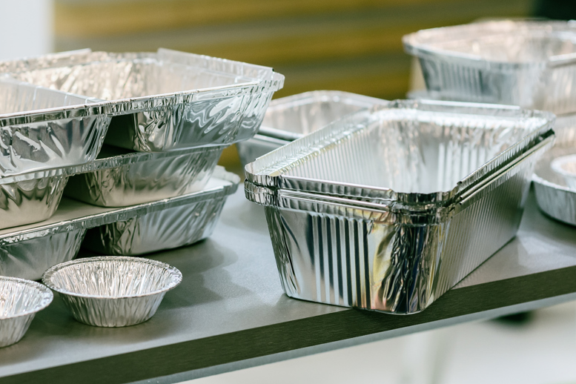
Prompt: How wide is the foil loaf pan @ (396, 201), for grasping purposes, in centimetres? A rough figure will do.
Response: That'd be about 12 centimetres.

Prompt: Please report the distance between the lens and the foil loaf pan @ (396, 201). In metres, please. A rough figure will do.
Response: Its depth is about 0.77 metres.

